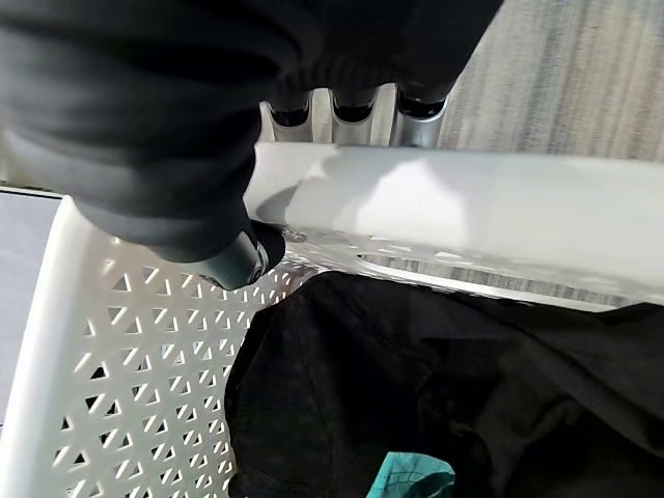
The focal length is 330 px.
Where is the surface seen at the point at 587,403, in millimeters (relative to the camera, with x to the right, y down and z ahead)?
(141, 72, 170)

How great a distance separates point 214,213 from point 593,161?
0.088 meters

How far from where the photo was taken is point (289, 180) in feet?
0.326

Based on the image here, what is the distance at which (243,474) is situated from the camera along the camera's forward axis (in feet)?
0.706

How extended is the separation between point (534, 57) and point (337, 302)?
63.9 cm

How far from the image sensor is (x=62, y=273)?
96 millimetres

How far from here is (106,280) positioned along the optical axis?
4.25 inches

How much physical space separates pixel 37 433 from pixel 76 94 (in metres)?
0.106

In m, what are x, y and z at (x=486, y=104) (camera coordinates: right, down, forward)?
(0.315, -0.299, 0.611)

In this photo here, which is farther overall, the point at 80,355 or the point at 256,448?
the point at 256,448

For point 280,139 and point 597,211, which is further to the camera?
point 280,139

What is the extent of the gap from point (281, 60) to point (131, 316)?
10.7cm

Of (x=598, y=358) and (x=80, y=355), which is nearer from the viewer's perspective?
(x=80, y=355)

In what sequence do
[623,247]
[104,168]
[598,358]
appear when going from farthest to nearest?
[598,358] > [623,247] > [104,168]

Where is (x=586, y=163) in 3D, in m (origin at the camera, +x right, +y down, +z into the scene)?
(0.064, -0.024, 0.077)

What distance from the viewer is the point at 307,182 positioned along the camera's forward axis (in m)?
0.098

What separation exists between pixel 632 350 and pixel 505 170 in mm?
152

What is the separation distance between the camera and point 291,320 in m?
0.216

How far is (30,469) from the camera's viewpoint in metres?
0.099

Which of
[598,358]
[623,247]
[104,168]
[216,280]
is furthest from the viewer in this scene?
[598,358]

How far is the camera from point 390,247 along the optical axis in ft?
0.330

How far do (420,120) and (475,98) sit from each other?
628 millimetres

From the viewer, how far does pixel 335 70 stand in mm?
74
